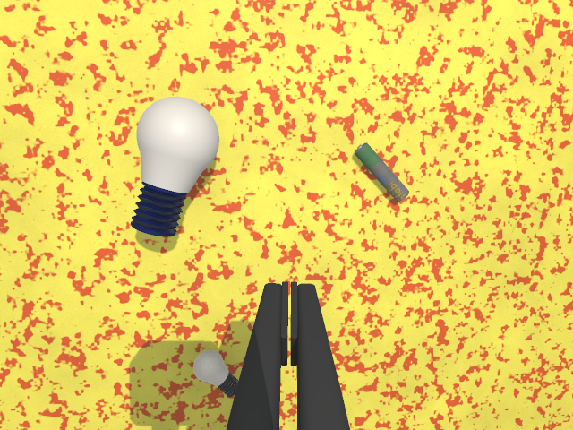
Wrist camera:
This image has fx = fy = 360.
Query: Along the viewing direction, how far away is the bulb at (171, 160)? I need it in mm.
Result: about 187 mm
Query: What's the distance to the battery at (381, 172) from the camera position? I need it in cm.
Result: about 23.4 cm
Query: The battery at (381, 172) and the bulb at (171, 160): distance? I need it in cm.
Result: about 12.9 cm
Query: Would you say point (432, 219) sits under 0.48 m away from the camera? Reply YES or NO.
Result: YES
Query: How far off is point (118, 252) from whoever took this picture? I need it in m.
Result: about 0.229 m
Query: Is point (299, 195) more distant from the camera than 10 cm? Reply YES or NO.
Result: YES
